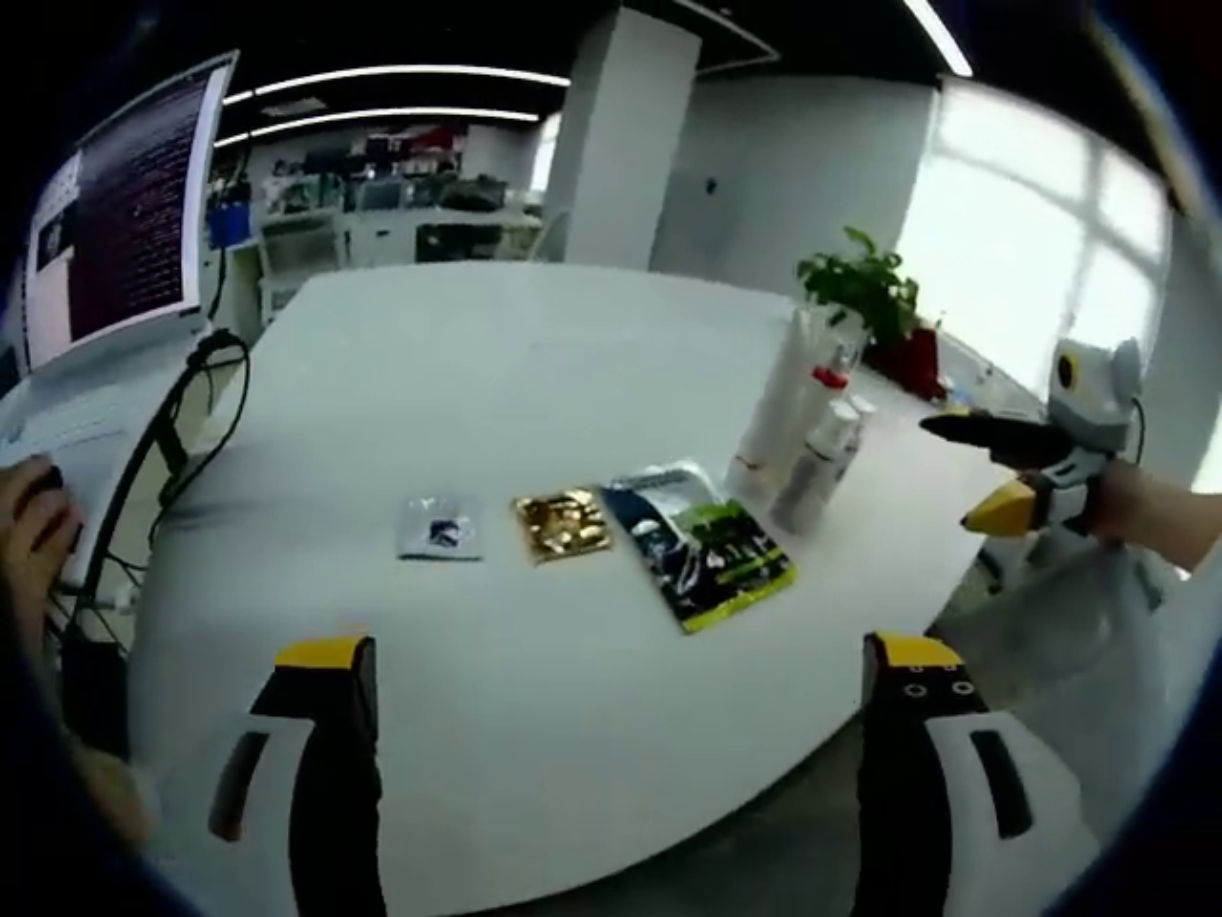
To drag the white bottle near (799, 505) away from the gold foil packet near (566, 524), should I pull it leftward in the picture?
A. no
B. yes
A
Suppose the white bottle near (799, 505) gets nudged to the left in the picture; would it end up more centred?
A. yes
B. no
A
